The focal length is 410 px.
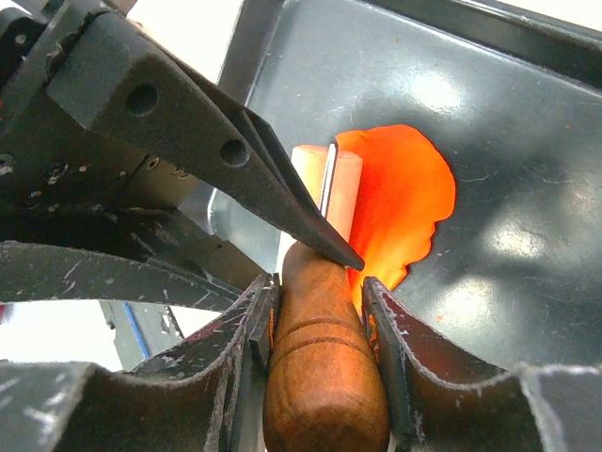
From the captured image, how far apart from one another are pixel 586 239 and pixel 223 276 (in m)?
0.15

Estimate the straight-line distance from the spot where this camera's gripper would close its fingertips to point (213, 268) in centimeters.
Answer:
4.1

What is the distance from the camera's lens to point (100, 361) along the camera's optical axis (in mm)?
513

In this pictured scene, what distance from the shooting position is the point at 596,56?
5.85 inches

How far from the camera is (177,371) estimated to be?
0.07 metres

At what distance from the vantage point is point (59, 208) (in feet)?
0.39

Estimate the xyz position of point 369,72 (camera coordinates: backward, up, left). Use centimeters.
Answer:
(-24.7, 9.4, -4.2)

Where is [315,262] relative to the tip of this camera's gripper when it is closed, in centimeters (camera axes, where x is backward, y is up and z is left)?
(-0.2, 0.8, 0.3)

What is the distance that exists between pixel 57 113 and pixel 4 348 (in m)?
0.93

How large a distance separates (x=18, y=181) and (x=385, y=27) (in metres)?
0.21

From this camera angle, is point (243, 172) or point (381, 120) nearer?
point (243, 172)

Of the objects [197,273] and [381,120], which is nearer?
[197,273]

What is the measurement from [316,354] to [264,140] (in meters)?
0.10

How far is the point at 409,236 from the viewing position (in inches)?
8.79

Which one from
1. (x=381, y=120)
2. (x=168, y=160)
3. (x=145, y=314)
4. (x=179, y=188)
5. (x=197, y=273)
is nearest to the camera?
(x=168, y=160)

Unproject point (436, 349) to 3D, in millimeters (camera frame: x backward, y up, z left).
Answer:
(-80, -25, -28)

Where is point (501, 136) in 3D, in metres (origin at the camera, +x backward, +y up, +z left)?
(-0.192, 0.044, -0.099)

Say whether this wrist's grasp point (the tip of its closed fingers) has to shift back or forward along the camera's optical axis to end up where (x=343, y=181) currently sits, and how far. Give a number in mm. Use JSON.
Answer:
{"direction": "forward", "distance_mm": 67}

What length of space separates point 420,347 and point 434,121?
165 mm

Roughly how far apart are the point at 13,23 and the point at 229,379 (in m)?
0.08

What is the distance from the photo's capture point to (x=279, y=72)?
11.88 inches

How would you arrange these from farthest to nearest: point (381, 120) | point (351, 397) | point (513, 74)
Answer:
point (381, 120) → point (513, 74) → point (351, 397)

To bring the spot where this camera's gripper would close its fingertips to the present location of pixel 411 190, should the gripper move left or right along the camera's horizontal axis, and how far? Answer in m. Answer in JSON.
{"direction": "right", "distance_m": 0.053}

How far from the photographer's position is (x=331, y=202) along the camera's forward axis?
0.21 metres

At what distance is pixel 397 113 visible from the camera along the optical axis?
23.3 centimetres

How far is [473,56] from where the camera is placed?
7.95 inches
